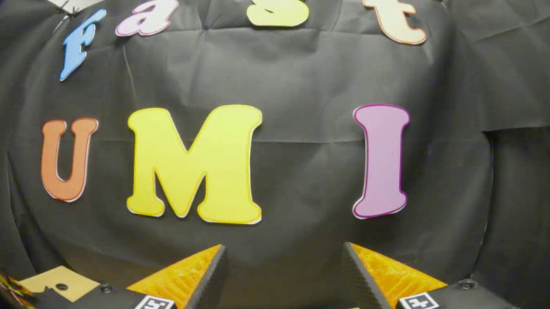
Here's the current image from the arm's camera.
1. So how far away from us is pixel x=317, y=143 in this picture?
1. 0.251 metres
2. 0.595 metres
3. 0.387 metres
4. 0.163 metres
2.
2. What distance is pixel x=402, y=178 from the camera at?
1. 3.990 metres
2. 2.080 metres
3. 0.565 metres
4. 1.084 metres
3.
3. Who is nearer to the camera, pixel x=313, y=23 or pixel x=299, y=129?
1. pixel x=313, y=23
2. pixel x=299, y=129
2.
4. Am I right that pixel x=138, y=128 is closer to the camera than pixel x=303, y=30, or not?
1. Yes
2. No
1.
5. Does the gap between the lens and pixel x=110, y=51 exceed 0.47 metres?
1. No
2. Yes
2.
